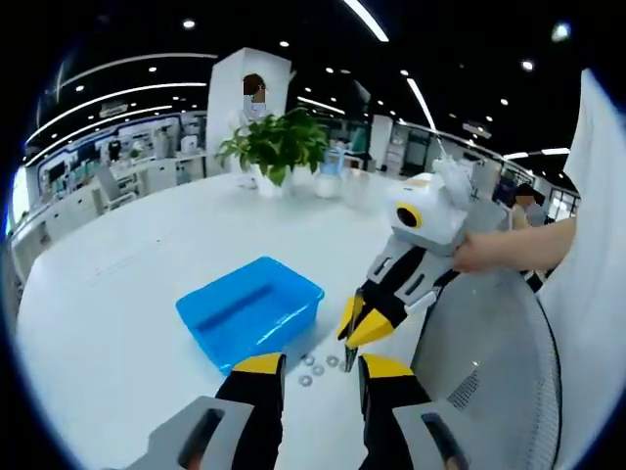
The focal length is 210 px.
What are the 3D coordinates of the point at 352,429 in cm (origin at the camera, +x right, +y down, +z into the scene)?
(3.1, 18.8, 16.2)

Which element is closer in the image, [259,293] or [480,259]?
[480,259]

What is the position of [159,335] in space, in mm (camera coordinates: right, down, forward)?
(-238, 117, 212)

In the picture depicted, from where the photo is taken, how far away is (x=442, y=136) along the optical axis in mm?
3935

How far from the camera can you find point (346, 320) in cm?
20.5

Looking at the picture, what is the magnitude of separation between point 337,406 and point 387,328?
0.111m

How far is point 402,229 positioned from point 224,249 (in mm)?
369

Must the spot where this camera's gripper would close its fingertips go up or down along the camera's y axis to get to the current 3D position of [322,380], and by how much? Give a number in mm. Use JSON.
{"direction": "down", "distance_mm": 92}

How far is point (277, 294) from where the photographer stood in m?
0.326

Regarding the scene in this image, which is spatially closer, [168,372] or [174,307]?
[168,372]

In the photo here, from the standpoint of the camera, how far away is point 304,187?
35.49 inches

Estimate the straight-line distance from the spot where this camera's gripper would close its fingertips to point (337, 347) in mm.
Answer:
159

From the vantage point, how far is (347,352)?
20.8 cm

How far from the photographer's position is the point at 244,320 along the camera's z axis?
0.270 metres

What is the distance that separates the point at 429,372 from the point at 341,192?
2.329 ft

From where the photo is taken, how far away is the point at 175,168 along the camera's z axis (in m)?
1.875

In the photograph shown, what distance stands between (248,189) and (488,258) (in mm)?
850

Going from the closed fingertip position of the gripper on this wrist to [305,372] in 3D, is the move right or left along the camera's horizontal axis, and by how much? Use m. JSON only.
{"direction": "left", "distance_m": 0.026}

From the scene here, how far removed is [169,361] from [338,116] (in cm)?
517.0

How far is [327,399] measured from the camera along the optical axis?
7.57 inches

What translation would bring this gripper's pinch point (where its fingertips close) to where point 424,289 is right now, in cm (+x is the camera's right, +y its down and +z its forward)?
(9.0, -2.6, 5.9)

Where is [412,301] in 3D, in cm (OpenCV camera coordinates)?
(8.2, 4.3, 17.5)

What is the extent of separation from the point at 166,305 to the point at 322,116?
5.085 m

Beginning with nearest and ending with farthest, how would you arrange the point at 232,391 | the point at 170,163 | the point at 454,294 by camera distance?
the point at 232,391, the point at 454,294, the point at 170,163

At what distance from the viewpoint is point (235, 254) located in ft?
1.338

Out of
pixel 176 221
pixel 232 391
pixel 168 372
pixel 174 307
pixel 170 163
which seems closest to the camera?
pixel 232 391

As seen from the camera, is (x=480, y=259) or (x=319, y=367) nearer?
(x=480, y=259)
